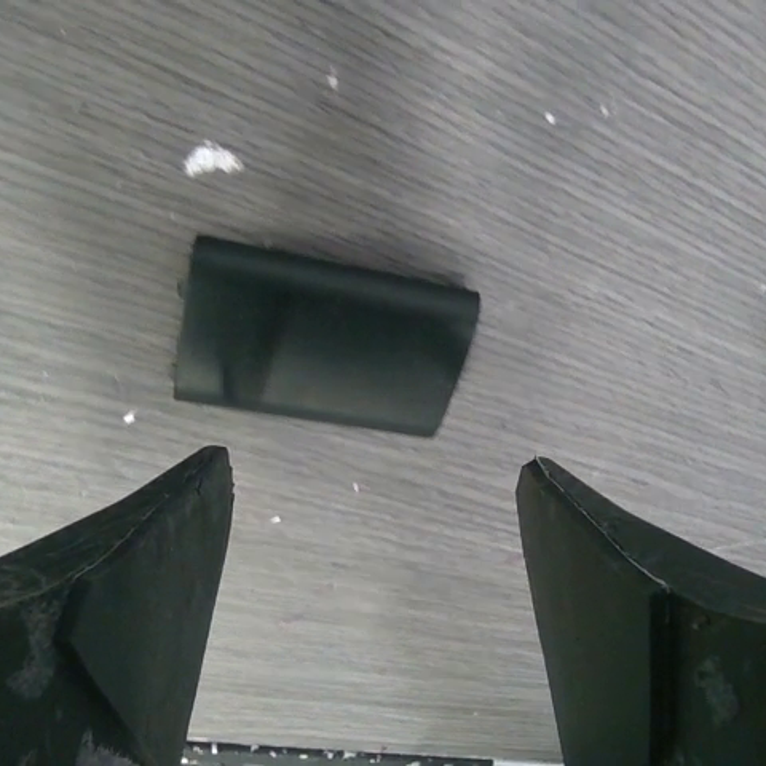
How deep is the small black rectangular cover at pixel (326, 335) relative to the fingertips, in the gripper's pointing direction? About 2.2 centimeters.
how far sideways is the small black rectangular cover at pixel (326, 335) from the tool tip 1.0 centimeters to the left.
